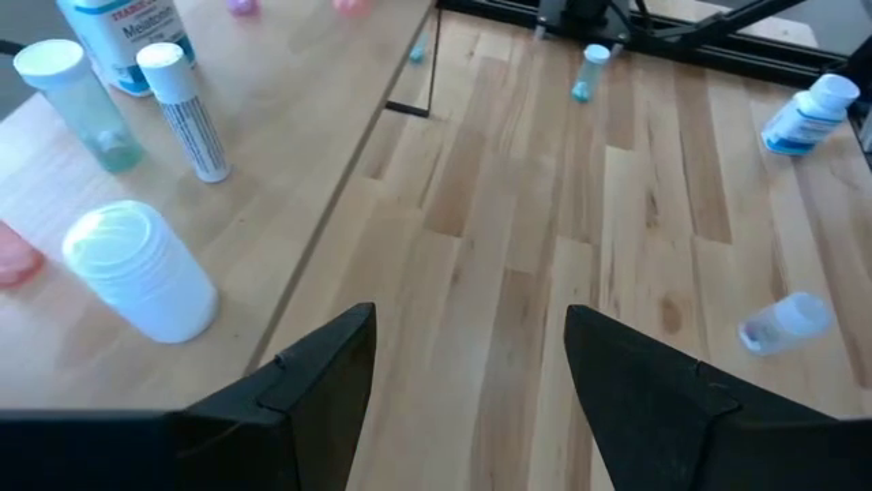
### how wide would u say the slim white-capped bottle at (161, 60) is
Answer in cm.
1.6 centimetres.

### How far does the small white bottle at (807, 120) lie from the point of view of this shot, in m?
0.478 metres.

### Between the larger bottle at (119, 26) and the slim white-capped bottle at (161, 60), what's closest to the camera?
The slim white-capped bottle.

